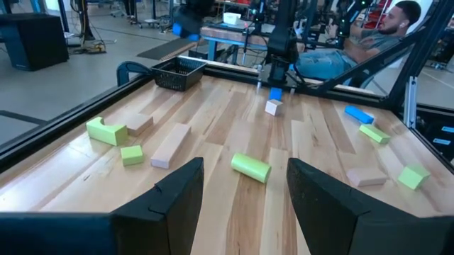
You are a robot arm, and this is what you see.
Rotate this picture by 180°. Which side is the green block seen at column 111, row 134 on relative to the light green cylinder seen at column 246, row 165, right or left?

Right.

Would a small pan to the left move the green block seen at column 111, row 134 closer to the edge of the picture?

No.

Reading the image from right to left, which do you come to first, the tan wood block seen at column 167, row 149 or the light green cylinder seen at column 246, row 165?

The light green cylinder.

